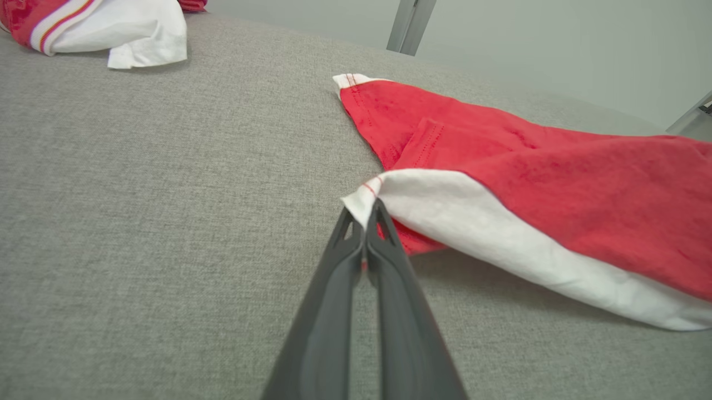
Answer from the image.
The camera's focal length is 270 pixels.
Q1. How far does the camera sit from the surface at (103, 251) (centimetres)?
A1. Around 11.5 centimetres

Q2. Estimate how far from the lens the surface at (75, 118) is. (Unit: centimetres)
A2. Around 15.6 centimetres

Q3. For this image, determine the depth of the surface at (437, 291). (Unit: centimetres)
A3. Around 14.0 centimetres

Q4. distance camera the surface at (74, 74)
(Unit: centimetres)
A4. Around 18.2 centimetres

